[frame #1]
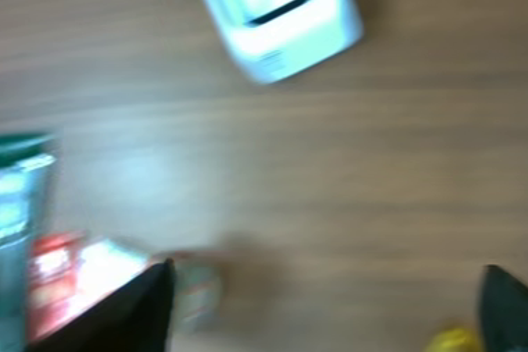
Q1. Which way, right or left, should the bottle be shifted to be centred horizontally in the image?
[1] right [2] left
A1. 2

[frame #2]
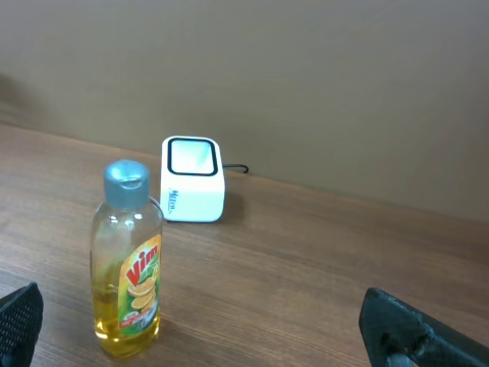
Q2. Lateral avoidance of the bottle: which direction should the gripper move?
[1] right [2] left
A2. 1

